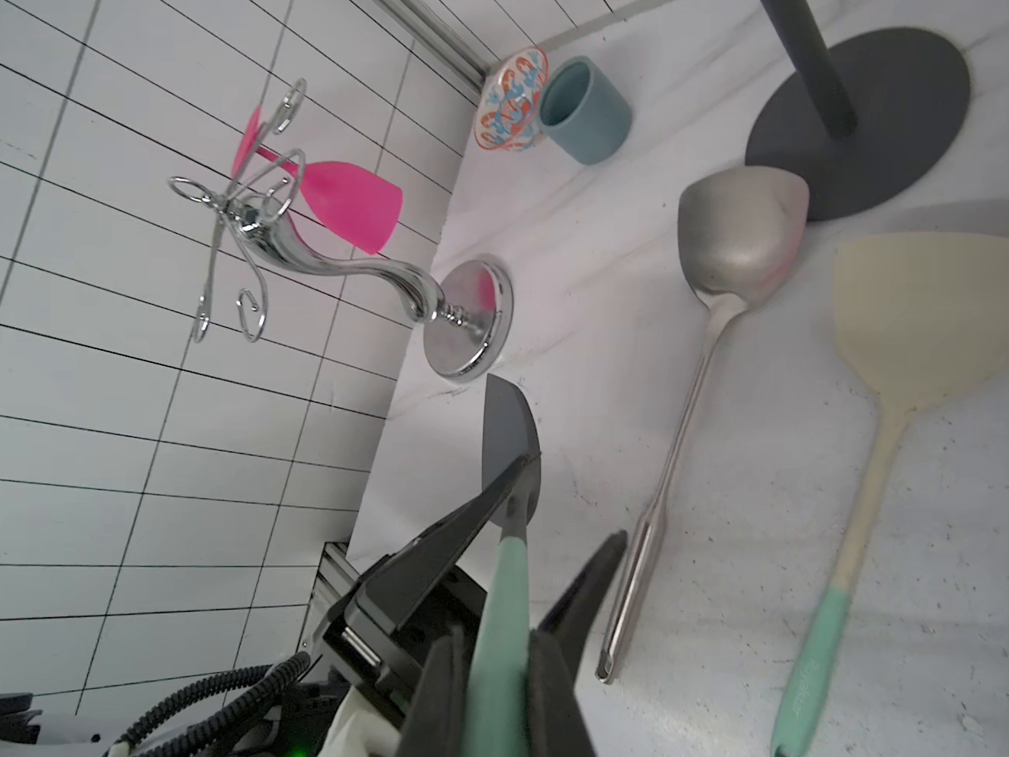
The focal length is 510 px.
(1) Tell me the width of the teal cup at <584, 108> in the real world.
a: 10.0 centimetres
b: 5.0 centimetres
Solution: a
(2) What is the distance between the camera and the blade at <512, 441>?
a: 45.3 centimetres
b: 23.1 centimetres
Solution: b
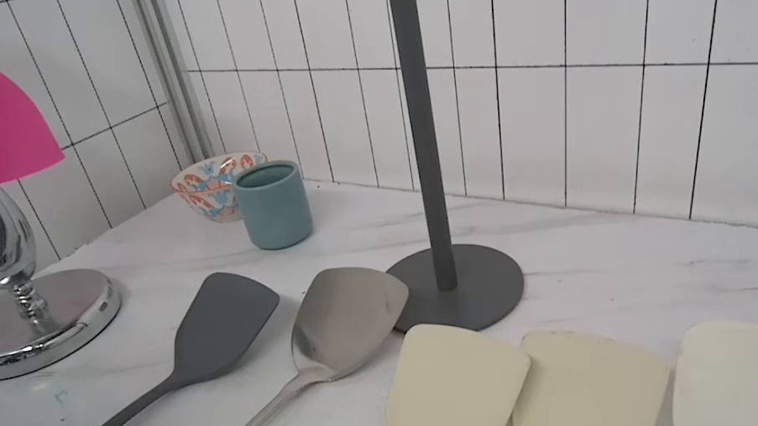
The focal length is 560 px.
(3) What is the distance between the camera and the teal cup at <268, 188>?
a: 59.7 centimetres
b: 36.5 centimetres
Solution: a
